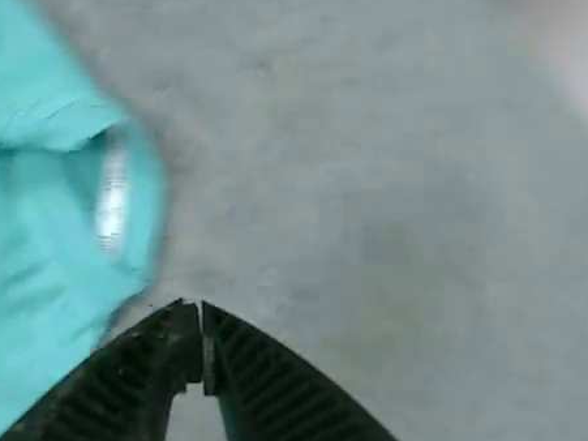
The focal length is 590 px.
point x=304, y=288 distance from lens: 33.9 cm.
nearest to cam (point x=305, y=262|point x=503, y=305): Point x=305, y=262.
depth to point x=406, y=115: 36.7 cm.
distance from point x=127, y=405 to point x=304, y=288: 24.5 cm.
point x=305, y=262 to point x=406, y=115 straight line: 11.1 cm.
